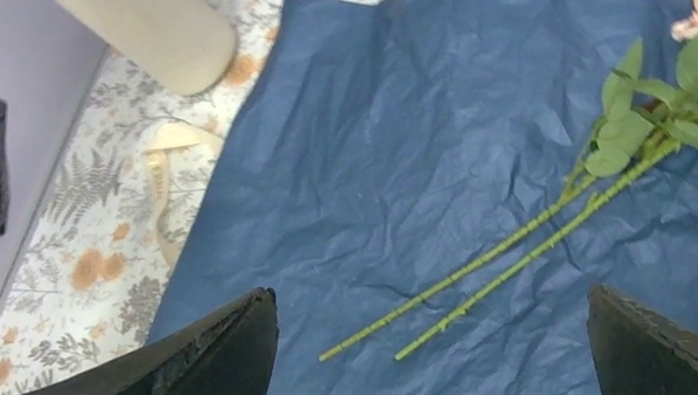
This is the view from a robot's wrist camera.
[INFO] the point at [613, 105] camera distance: 37.3 centimeters
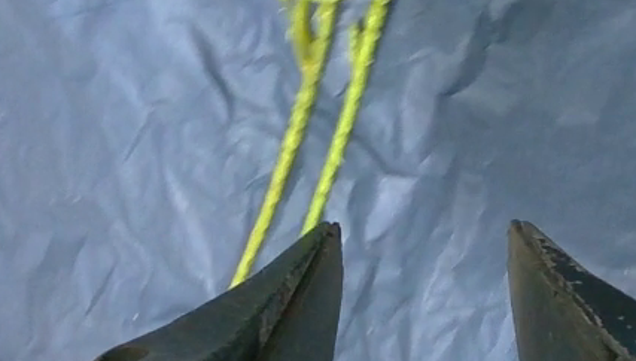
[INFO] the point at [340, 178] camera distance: 23.9 centimeters
